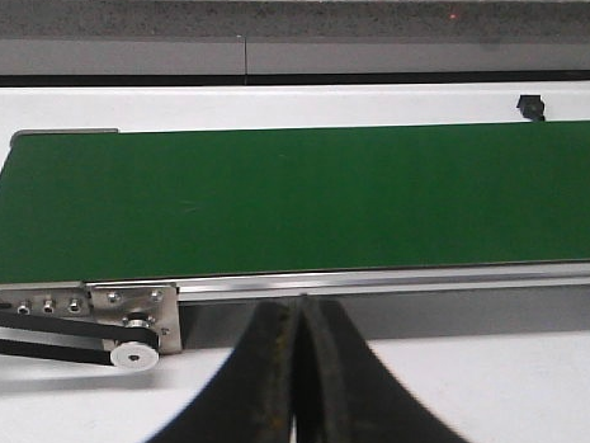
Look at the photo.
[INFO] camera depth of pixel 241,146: 46.8 cm.
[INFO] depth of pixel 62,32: 61.0 cm.
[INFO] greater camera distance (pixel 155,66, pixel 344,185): Pixel 155,66.
